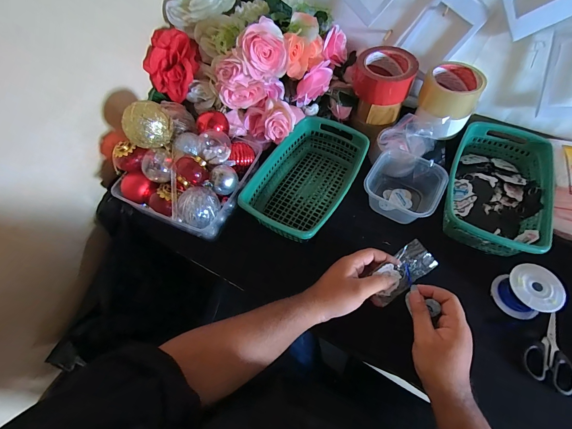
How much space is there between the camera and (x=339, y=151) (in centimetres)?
58.8

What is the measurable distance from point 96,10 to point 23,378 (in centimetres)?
70.1

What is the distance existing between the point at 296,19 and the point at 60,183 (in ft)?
1.568

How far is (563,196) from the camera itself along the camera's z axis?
464 mm

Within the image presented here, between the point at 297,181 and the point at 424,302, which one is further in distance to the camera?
the point at 297,181

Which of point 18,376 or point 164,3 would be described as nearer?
point 164,3

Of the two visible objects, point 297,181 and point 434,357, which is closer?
point 434,357

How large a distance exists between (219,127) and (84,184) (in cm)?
26.6

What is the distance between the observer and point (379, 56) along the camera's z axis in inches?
21.37

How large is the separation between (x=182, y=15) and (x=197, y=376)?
0.552 metres

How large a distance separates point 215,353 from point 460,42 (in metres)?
0.625

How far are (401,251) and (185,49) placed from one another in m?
0.495

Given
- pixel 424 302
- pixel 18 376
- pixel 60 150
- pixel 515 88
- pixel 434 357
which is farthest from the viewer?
pixel 18 376

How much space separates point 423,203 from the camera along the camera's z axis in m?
0.520

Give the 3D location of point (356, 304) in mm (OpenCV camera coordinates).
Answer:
(93, 119, 384)

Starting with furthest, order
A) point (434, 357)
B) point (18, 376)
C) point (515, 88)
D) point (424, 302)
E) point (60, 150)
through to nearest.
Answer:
point (18, 376)
point (515, 88)
point (60, 150)
point (424, 302)
point (434, 357)

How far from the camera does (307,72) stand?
0.521 m

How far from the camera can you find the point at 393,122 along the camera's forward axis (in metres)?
0.573

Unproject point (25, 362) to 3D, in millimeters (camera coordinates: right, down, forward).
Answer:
(-524, 298, 590)

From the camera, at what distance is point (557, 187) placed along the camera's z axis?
470mm

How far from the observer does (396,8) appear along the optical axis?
1.668 ft

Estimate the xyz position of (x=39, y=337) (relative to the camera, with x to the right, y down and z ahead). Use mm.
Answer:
(-500, 249, 595)

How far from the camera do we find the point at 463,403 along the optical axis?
1.049 ft
